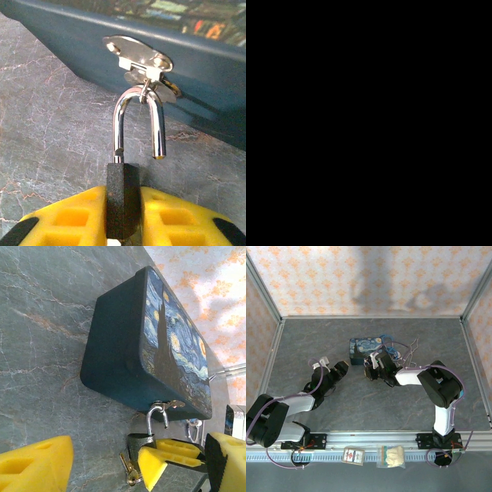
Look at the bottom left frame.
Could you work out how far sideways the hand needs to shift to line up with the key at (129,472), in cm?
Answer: Left by 1.2 cm.
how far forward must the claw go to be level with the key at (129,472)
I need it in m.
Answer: 0.078 m.
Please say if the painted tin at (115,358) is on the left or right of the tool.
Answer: Left.
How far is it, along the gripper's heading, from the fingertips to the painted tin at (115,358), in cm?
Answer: 9.0 cm.
